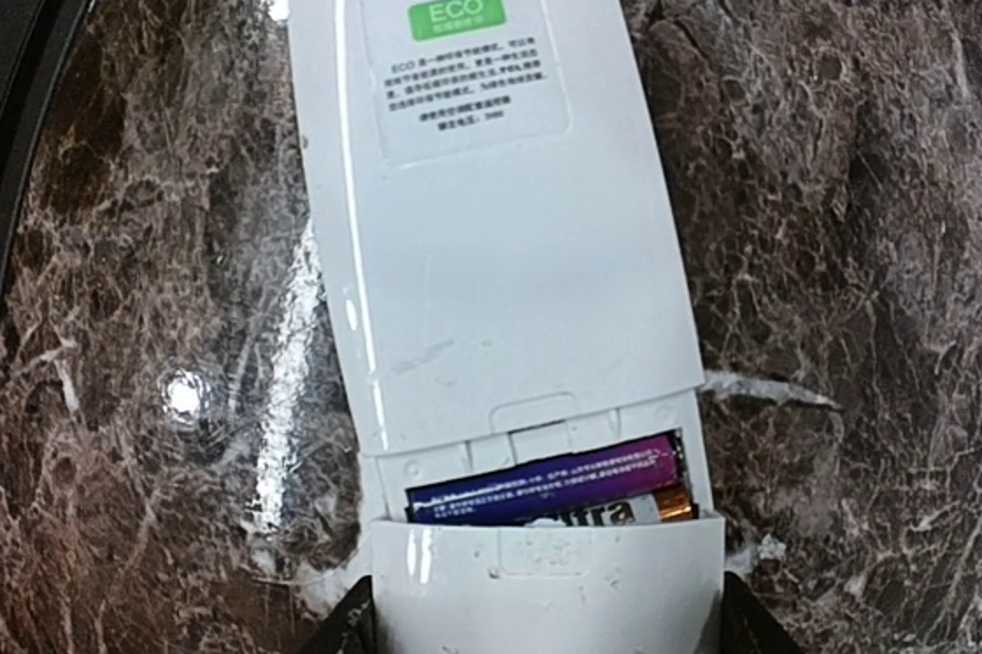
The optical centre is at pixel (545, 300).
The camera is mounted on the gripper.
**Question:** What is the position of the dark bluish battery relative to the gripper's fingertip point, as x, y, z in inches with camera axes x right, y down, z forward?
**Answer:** (0.0, -0.9, -0.2)

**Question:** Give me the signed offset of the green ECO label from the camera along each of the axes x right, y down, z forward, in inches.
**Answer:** (-0.4, -1.8, 3.4)

